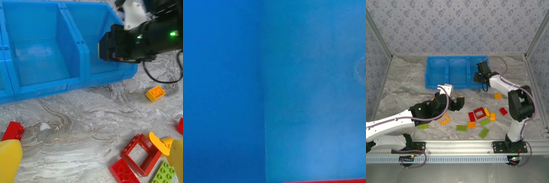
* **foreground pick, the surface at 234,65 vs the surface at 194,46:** surface at 194,46
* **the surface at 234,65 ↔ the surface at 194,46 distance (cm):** 3.1
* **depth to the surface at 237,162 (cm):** 15.6
